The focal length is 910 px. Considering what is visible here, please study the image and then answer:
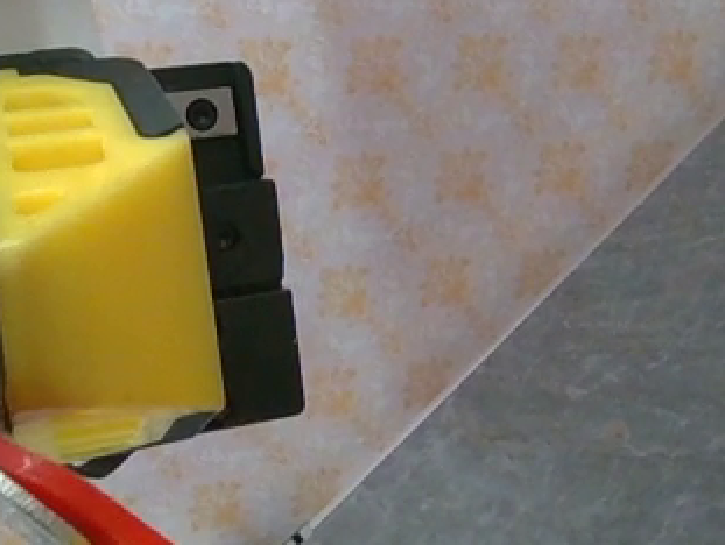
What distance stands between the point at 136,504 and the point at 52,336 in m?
0.732

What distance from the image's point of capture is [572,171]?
843 mm

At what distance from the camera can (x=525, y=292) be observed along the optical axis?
852 mm

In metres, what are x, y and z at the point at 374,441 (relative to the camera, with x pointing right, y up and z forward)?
(0.010, -0.155, 0.830)

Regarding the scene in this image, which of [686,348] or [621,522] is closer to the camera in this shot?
[621,522]

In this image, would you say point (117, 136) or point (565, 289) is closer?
point (117, 136)

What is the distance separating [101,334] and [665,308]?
616 mm

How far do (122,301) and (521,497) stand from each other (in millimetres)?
553

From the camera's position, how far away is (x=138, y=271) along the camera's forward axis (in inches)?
3.64

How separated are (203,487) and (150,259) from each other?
2.384 ft

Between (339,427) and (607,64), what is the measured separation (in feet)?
1.299

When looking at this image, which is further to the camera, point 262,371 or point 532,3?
point 532,3

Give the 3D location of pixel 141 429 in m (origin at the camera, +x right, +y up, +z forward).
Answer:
(-0.025, -0.018, 0.101)

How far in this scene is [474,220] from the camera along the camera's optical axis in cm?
82.0

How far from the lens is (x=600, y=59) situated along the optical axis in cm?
82.9

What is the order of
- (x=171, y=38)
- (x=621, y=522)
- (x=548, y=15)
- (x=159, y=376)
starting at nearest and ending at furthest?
(x=159, y=376)
(x=621, y=522)
(x=171, y=38)
(x=548, y=15)

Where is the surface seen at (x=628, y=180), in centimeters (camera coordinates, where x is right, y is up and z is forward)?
(23.9, 8.2, 86.4)

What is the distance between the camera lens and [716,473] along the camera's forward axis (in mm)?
522

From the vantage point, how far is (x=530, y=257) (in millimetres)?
847

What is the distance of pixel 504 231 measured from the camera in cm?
83.2

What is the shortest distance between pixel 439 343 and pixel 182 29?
0.351 m

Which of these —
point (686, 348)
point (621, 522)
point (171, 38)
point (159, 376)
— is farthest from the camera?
point (171, 38)

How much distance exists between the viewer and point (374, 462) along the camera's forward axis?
2.734ft
